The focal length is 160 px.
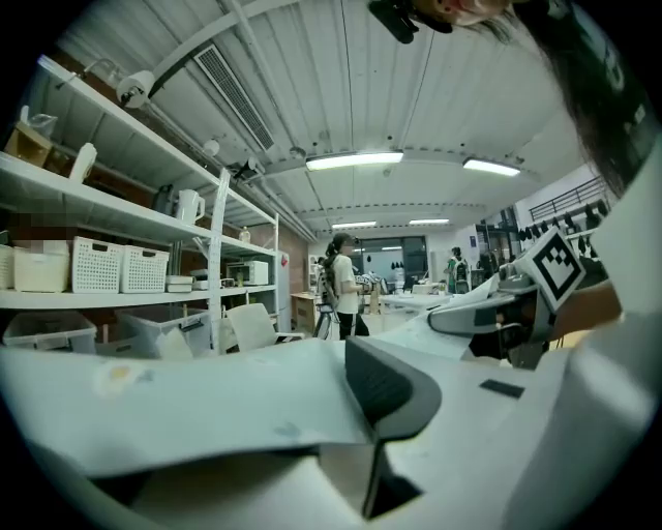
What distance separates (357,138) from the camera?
1.74 m

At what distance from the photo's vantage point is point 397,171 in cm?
241.6

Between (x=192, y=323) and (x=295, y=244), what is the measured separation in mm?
4002

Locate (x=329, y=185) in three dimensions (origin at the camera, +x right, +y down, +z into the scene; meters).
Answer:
(-0.033, -1.543, 2.928)

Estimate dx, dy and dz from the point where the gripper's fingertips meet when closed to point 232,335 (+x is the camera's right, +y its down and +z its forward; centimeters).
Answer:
(-79.5, 52.9, 94.5)

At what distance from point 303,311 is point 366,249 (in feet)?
10.08

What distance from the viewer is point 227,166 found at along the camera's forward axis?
1.60 metres

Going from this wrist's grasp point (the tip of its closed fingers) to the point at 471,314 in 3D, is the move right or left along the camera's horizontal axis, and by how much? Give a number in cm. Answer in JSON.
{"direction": "right", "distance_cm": 13.6}

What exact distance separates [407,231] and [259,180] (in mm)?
4660

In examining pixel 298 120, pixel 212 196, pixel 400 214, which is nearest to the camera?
pixel 212 196

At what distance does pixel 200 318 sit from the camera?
0.74 meters

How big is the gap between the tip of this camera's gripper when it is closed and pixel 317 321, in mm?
2915

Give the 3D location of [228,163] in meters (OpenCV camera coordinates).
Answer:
(-1.290, -1.254, 1.547)

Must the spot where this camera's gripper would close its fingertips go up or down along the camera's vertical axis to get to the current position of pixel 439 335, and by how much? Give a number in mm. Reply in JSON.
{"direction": "down", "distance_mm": 29}

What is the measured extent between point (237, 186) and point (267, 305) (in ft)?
5.99

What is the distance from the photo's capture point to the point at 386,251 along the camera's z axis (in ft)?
16.90

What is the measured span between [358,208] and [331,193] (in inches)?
39.53

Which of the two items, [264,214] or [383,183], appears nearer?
[264,214]

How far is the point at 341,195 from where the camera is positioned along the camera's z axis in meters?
3.30

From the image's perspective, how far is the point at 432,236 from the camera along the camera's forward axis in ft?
15.71

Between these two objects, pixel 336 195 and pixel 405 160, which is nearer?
pixel 405 160

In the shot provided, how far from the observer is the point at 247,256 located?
2.00 meters

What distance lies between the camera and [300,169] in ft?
6.78

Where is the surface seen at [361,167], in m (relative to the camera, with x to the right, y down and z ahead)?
(0.512, -1.614, 2.361)

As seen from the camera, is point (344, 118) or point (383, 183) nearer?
point (344, 118)

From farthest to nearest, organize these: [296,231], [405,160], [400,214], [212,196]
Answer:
1. [296,231]
2. [400,214]
3. [405,160]
4. [212,196]

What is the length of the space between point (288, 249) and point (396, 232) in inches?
139.76
